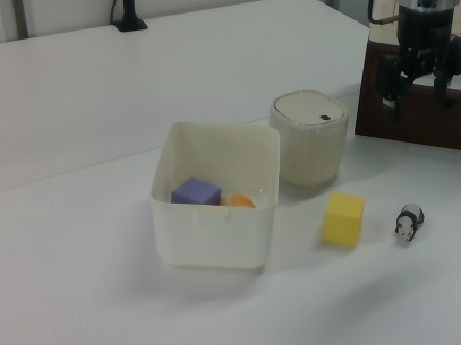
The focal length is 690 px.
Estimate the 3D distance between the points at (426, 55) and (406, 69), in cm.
3.5
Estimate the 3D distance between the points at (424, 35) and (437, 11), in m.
0.040
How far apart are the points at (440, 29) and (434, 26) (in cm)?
1.0
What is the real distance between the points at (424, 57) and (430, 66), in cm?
2.4
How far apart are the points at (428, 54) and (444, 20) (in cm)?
6.5
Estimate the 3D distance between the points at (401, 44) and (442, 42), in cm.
5.5
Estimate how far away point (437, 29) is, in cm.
91.2
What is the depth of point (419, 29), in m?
0.912
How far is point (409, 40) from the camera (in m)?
0.926
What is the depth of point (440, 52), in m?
0.973
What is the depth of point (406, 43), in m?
0.932
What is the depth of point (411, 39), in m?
0.923
